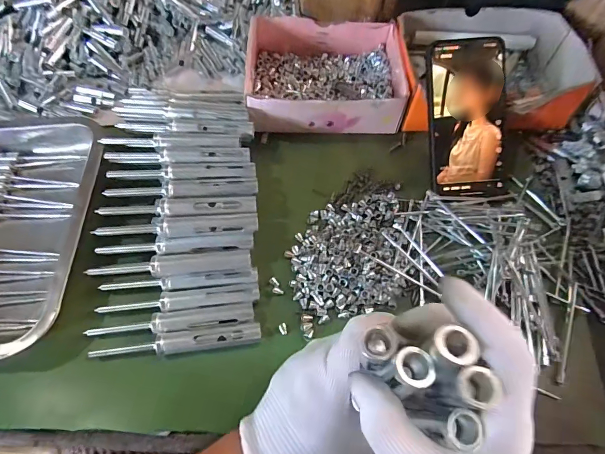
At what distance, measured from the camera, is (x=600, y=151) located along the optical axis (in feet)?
1.339

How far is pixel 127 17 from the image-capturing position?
0.501 meters

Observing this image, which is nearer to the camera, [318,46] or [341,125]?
[341,125]

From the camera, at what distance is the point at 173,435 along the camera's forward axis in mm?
291

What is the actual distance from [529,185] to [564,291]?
0.117 m

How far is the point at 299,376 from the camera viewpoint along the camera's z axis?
0.251 metres

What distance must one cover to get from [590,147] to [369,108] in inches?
9.42

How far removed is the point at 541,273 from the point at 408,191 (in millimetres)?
145

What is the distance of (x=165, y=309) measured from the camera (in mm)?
324

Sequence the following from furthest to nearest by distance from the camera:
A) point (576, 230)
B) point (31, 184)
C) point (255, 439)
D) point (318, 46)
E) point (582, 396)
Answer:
point (318, 46) → point (31, 184) → point (576, 230) → point (582, 396) → point (255, 439)

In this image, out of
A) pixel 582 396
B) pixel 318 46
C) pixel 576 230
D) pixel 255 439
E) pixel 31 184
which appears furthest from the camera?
pixel 318 46

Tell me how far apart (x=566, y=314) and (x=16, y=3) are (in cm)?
71.1

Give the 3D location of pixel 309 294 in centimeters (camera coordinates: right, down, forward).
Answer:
(0.6, 6.3, 34.4)

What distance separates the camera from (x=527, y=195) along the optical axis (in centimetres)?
38.9

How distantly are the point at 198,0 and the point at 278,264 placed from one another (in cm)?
40.0

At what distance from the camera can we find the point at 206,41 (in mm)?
508

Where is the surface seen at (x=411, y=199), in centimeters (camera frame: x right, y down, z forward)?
(11.4, -2.8, 39.5)

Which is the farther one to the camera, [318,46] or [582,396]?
[318,46]

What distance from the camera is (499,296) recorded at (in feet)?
1.112

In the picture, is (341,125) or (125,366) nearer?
(125,366)

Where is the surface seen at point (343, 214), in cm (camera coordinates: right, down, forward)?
(4.2, -1.3, 38.5)

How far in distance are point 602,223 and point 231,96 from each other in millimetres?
410

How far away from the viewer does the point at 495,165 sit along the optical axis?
1.279 ft
